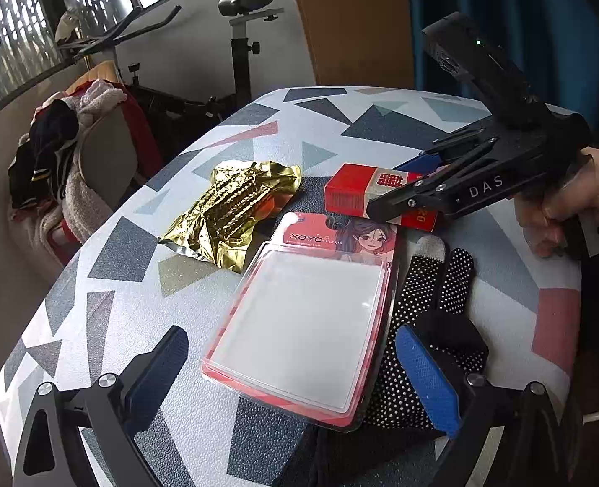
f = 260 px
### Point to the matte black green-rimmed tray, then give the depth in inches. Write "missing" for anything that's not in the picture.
missing

### How far does the camera sit from the spot at <462, 249>? I need it in inches. A rough figure will do.
About 7 inches.

### what is distance between the spot at <259, 288> and the spot at <338, 423>
I need it in inches. A rough figure will do.
About 4 inches.

### the blister pack at <304, 321> further than 10 inches from cam
Write "missing" for anything that's not in the picture.
Nope.

### Compute the depth of the tabletop at <132, 241> in camera coordinates. I need it in inches. A rough figure will do. Write "missing" for anything that's not in the picture.
About 11 inches.

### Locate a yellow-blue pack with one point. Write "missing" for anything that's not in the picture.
missing

